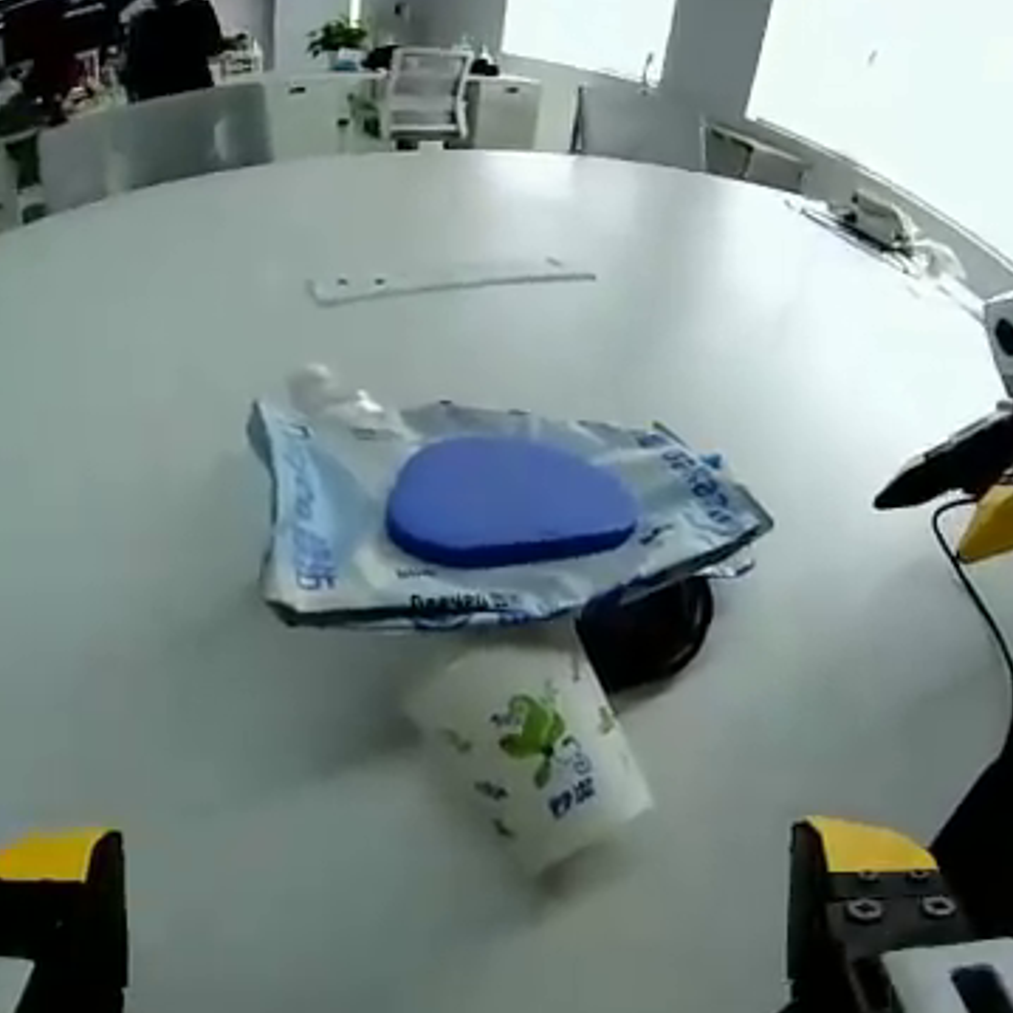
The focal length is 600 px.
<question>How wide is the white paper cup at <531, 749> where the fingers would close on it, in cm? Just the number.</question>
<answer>6.4</answer>
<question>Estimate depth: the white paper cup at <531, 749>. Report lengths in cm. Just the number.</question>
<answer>19.1</answer>
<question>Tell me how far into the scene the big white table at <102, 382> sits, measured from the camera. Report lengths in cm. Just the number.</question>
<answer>38.8</answer>
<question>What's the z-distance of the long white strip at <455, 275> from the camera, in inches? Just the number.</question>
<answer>20.8</answer>
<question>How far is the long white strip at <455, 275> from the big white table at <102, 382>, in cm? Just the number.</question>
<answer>33.8</answer>
